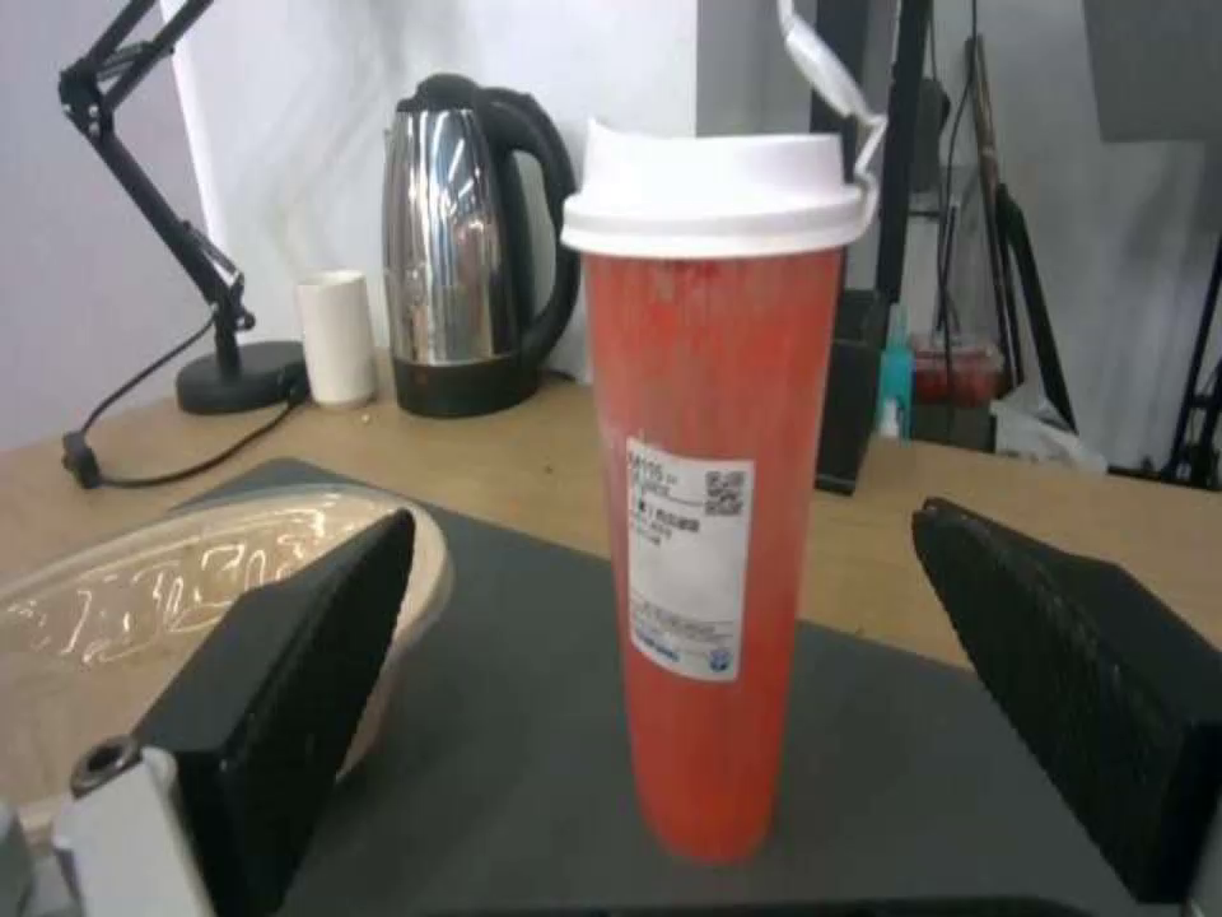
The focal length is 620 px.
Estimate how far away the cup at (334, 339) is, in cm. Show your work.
Real size ~ 6.8 cm
Endpoints: (303, 344), (372, 334)
Size in the image = sqrt((372 - 303)**2 + (344 - 334)**2) = 70 px
Depth = focal length * real size / size in the image = 620 * 6.8 / 70 = 60.2 cm
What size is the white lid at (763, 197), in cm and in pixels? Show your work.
Real size ~ 8.3 cm
Endpoints: (582, 187), (873, 204)
Size in the image = sqrt((873 - 582)**2 + (204 - 187)**2) = 291 px
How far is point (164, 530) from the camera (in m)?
0.294
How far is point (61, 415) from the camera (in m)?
0.938
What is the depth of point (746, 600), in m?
0.193
